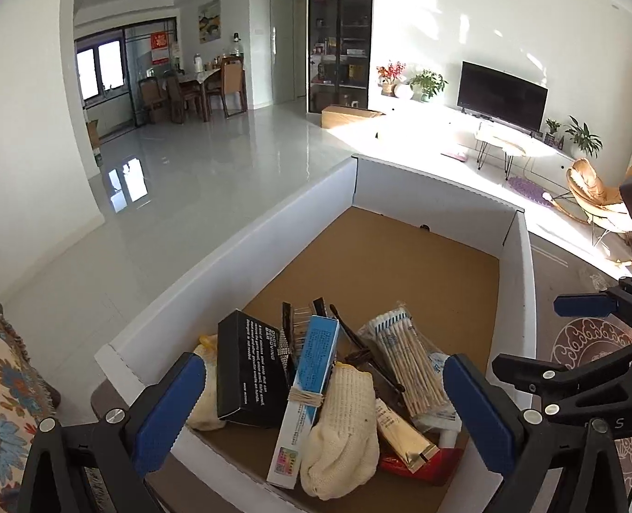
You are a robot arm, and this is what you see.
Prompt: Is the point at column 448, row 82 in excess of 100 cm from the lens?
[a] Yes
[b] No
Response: a

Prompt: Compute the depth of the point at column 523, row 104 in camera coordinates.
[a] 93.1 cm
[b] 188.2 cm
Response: b

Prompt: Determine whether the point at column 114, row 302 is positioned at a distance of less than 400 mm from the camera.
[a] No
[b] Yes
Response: a

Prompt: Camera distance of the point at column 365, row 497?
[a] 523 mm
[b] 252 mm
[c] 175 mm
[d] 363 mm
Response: c

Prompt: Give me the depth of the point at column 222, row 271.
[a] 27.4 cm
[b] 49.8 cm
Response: a

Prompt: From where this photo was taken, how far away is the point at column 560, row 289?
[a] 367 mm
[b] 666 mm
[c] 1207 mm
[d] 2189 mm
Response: a

